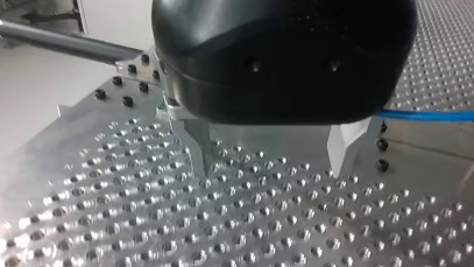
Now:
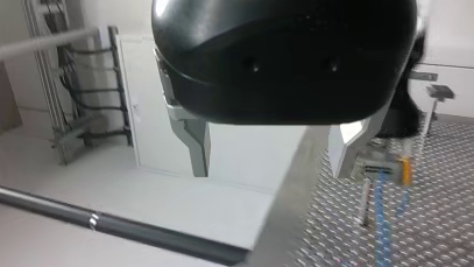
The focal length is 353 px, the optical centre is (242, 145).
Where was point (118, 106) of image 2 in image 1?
out of view
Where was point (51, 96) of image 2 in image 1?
out of view
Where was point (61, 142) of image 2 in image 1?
hidden
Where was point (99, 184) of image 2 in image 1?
[47, 67]
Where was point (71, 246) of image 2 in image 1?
[17, 122]
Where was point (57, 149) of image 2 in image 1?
hidden
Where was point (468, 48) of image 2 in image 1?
out of view
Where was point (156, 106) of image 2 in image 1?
out of view
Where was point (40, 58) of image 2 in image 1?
out of view
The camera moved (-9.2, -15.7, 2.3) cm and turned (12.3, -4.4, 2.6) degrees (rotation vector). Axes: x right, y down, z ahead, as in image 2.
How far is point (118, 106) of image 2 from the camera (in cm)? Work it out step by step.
In image 1: out of view, so can't triangulate
Estimated depth ≈ 202.3 cm
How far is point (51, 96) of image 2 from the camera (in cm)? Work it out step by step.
In image 1: out of view, so can't triangulate
Estimated depth ≈ 188.0 cm
